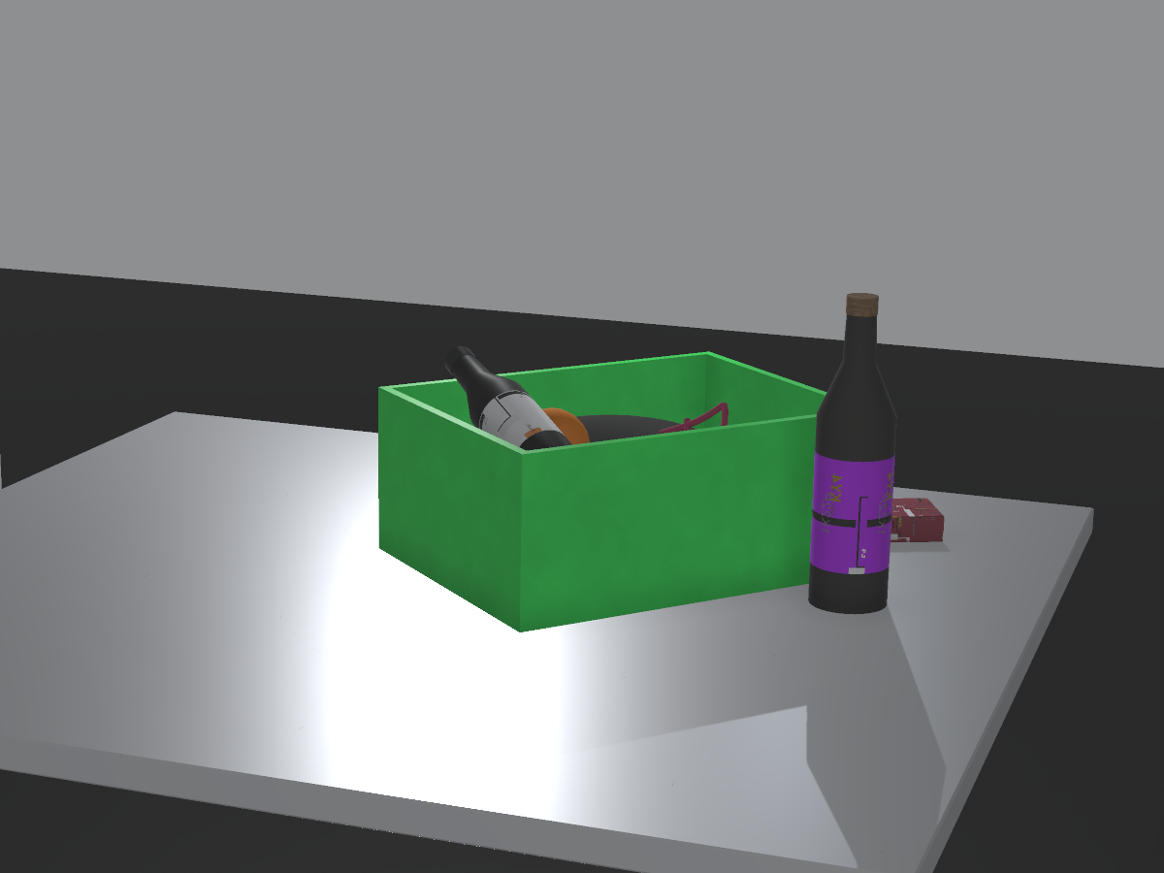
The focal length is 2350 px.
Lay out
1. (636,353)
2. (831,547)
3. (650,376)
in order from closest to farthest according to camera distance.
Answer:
(831,547), (650,376), (636,353)

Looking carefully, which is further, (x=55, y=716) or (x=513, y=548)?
(x=513, y=548)

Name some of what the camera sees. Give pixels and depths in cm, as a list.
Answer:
- bottle [854, 475]: 220.9 cm

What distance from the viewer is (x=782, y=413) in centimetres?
245.1

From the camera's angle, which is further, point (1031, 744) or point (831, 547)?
point (1031, 744)

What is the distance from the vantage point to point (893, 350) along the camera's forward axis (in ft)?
22.584

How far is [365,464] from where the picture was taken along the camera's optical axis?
2.744 m

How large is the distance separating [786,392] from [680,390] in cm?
15.6

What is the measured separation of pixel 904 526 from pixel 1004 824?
1.220m

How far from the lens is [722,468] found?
2246 mm

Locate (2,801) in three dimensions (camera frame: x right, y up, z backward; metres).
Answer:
(-0.876, -0.552, -3.556)

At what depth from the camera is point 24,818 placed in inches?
137.74

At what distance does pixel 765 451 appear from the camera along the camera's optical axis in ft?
7.443

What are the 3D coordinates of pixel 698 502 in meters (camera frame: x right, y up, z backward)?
(0.111, -0.063, -2.242)

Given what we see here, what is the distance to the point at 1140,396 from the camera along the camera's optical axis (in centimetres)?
636.8

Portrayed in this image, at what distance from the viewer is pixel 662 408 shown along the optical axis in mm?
2550

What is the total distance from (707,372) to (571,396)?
16.9 cm

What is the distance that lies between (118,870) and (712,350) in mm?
3755
